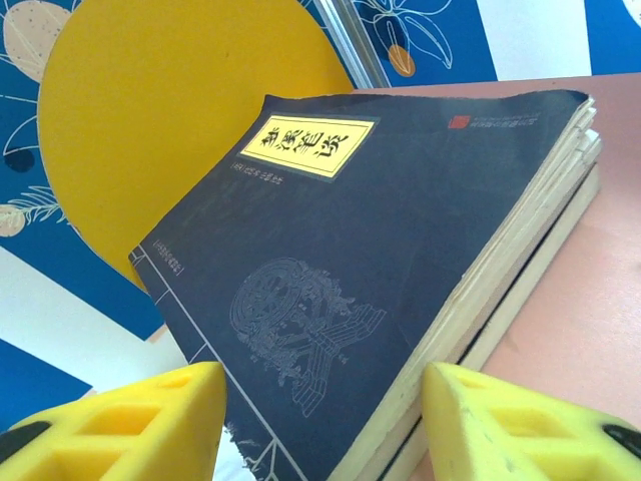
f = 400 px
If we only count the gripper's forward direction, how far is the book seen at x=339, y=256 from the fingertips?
49 mm.
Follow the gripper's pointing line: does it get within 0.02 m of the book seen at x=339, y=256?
Yep.
